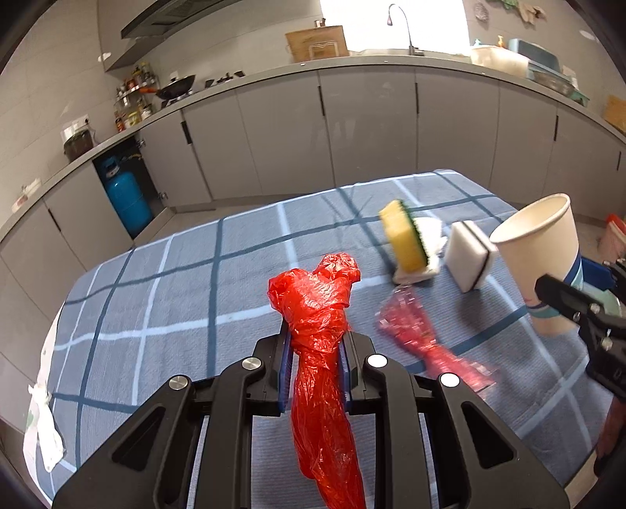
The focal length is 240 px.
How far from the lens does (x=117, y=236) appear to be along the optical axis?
1.17 meters

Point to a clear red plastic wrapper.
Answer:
(423, 345)

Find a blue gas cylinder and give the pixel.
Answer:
[123,196]

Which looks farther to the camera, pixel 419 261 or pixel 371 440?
pixel 419 261

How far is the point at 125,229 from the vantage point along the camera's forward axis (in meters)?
1.24

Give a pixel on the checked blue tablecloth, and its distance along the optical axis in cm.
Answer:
(157, 298), 28.5 cm

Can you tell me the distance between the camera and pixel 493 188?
978 millimetres

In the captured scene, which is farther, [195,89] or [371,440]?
[195,89]

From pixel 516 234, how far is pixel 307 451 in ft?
0.55

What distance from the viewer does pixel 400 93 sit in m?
0.82

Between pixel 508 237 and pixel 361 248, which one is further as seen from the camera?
pixel 361 248

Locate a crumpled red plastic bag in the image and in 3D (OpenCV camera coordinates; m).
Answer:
(317,309), at (0.003, 0.022, 0.101)

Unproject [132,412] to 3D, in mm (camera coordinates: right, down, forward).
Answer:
(-188, 163, 162)

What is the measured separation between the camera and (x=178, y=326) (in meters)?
0.25

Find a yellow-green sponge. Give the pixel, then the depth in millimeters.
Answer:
[403,241], 200 millimeters

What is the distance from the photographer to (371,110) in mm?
919

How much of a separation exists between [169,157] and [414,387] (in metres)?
1.71

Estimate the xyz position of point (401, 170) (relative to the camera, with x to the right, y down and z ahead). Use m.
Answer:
(0.450, -0.427, 1.090)

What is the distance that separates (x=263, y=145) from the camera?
116.1cm

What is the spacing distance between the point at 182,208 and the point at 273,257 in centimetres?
164.2

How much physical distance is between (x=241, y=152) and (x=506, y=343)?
53.51 inches

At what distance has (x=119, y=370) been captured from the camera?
20.0 centimetres
